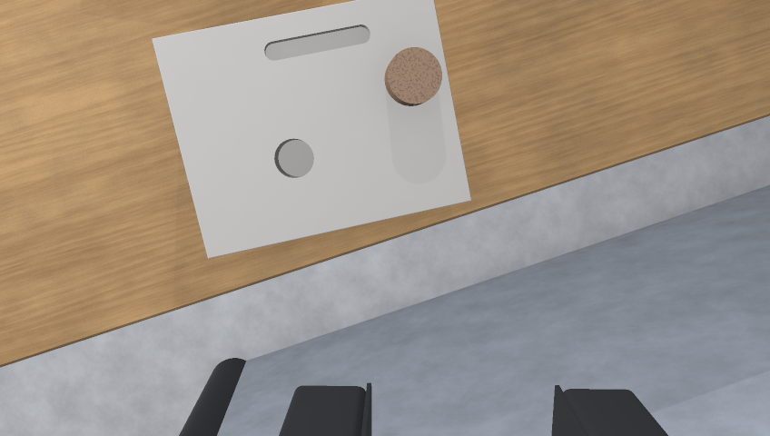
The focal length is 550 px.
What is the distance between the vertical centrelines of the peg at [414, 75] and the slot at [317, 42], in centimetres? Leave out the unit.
5.5
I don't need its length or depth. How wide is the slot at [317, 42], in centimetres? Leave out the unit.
1.0
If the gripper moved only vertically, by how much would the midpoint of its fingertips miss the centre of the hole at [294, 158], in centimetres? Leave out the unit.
6.3
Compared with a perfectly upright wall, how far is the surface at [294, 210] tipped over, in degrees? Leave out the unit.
90
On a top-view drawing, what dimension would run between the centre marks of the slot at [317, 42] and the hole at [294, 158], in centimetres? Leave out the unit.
6.5
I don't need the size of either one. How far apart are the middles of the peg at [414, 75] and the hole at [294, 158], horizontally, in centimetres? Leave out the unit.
7.9
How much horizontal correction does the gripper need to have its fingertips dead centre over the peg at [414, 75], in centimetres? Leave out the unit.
9.3
